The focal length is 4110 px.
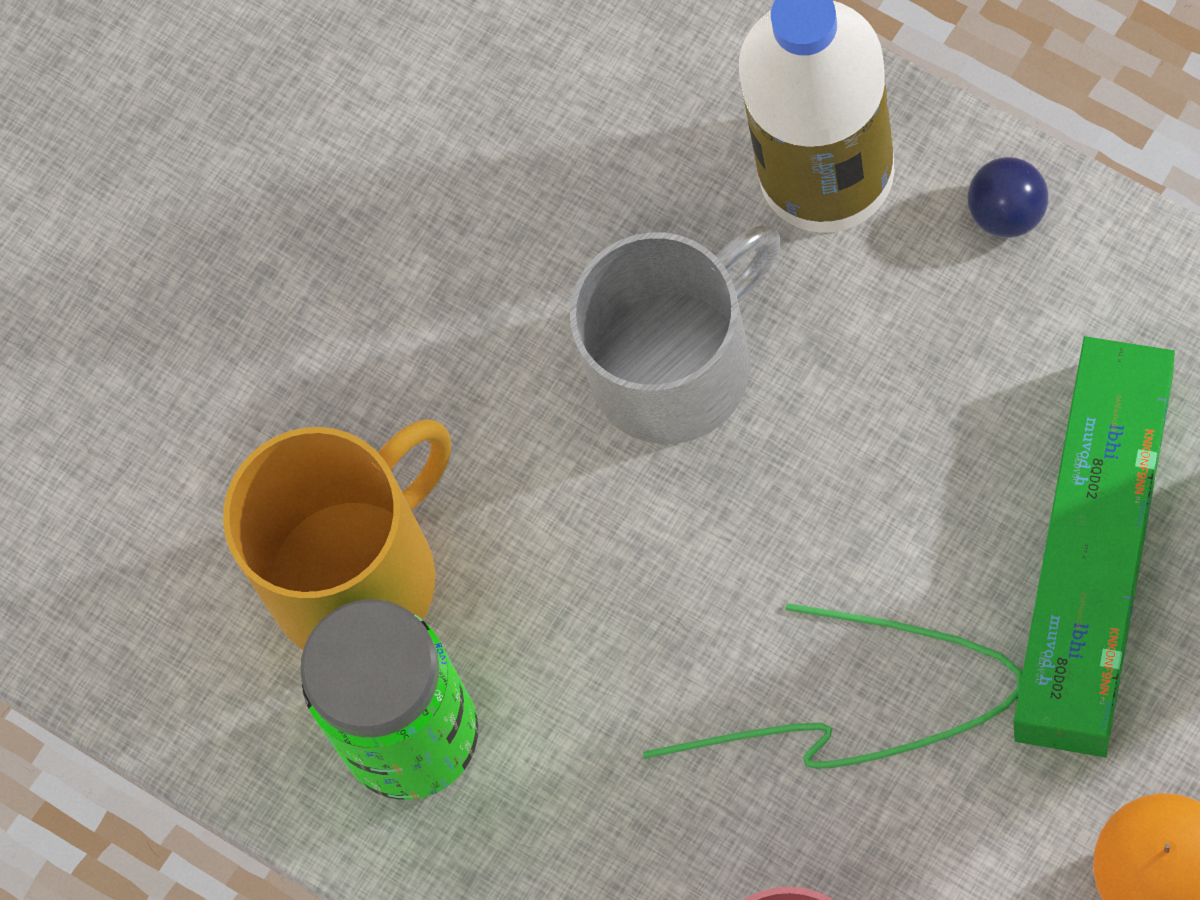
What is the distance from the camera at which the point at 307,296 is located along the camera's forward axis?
2068 mm

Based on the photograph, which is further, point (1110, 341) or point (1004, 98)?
point (1004, 98)

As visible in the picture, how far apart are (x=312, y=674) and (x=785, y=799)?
0.25m

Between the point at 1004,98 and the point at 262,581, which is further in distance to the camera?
the point at 1004,98

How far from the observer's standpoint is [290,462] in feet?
6.41

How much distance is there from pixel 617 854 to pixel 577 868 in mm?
20

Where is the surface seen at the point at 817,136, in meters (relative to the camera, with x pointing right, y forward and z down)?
(0.102, 1.931, -0.147)

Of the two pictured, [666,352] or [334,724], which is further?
[666,352]

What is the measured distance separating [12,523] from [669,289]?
0.35 m

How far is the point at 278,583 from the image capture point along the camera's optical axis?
2018 mm

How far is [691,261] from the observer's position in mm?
1990

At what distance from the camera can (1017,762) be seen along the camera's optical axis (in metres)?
1.95

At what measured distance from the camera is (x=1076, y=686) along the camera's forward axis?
1.92 metres

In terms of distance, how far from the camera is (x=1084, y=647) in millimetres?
1928

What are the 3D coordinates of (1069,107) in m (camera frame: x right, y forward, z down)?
(0.336, 2.947, -0.245)

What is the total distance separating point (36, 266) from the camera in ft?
6.86

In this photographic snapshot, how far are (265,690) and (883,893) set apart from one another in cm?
31.8
